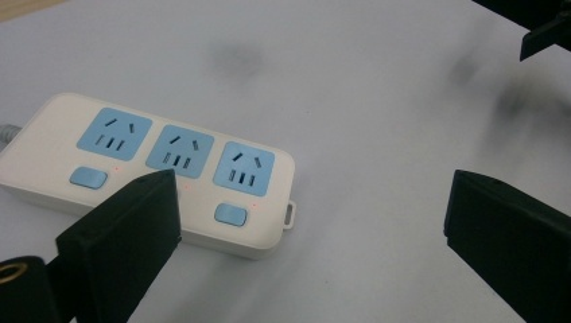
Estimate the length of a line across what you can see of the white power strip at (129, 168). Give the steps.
True size ≈ 17.6 cm
Edge pixels: (15, 138), (294, 212)
Size in pixels = sqrt((294 - 15)^2 + (212 - 138)^2) = 289 px
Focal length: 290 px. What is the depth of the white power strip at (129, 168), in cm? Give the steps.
Depth = focal length * true size / size in pixels = 290 * 17.6 / 289 = 17.7 cm
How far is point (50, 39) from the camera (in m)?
0.249
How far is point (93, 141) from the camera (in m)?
0.178
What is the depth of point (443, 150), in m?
0.278
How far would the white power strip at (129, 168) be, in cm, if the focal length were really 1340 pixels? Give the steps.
Depth = focal length * true size / size in pixels = 1340 * 17.6 / 289 = 81.6 cm
